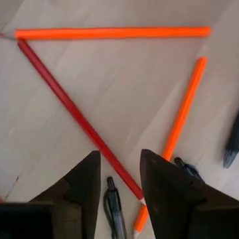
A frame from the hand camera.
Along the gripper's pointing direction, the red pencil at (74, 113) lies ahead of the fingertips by 7 cm.
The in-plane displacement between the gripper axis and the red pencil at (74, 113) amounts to 3 cm to the left and 0 cm up.
